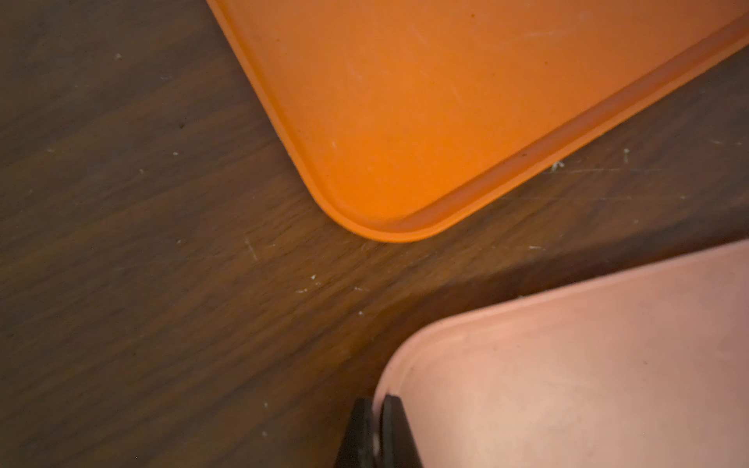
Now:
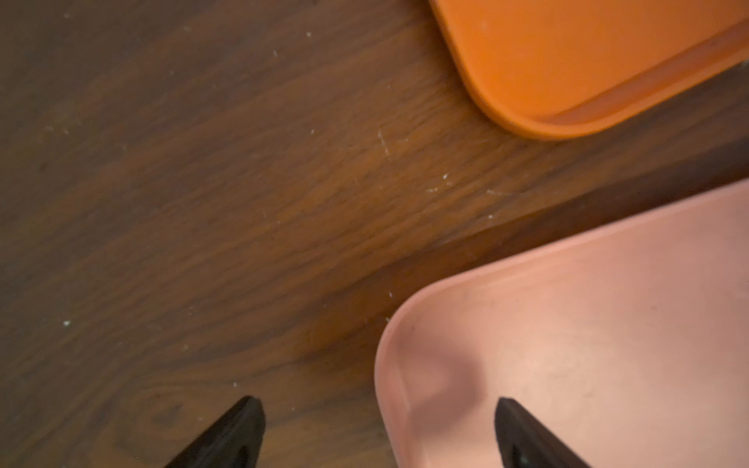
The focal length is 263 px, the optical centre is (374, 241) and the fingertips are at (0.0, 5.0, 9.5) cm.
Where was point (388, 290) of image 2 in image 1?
[263, 399]
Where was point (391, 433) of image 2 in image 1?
out of view
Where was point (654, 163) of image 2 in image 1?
[501, 250]
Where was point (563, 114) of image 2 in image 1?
[411, 216]
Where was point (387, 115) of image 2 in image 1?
[254, 223]
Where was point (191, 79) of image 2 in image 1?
[48, 195]
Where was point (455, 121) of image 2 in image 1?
[318, 225]
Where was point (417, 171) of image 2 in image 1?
[286, 273]
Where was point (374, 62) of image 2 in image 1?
[238, 174]
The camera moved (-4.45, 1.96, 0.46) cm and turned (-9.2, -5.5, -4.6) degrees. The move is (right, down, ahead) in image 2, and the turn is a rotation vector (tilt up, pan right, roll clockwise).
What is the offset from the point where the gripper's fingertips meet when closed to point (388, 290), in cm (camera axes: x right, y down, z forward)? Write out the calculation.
Same point in image 1: (263, 399)
Lens distortion: small
Corrected for the turn = (263, 399) rotated by (9.2, 5.5, 4.6) degrees = (289, 335)
Shift in x = 289 - 388 = -99 px
Pixels from centre = 289 - 374 = -85 px
Depth = (focal length * move right - pixels from centre * move ahead) / shift = (263 * (-4.45) - (-85) * 0.46) / (-99) = (-1170.35 - (-39.1)) / (-99) = -1131.25 / (-99) = 11.4 cm
Right of the camera = (x - centre x) * depth / focal length = (388 - 374) * 11.4 / 263 = 0.6 cm
Down from the camera = (y - centre y) * depth / focal length = (290 - 241) * 11.4 / 263 = 2.1 cm
From the fingertips = (right, down, depth) - fingertips = (0.6, 2.1, 11.4) - (0.0, 5.0, 9.5) = (0.6, -2.9, 1.9) cm
Between the fingers? no
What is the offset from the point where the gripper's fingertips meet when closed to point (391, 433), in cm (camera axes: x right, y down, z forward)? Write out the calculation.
Same point in image 1: out of view, so can't triangulate
Depth by eye: about 10.6 cm
Right of the camera: about 0.7 cm
Down from the camera: about 7.2 cm
From the fingertips = (right, down, depth) - fingertips = (0.7, 7.2, 10.6) - (0.0, 5.0, 9.5) = (0.7, 2.2, 1.1) cm
Between the fingers? no
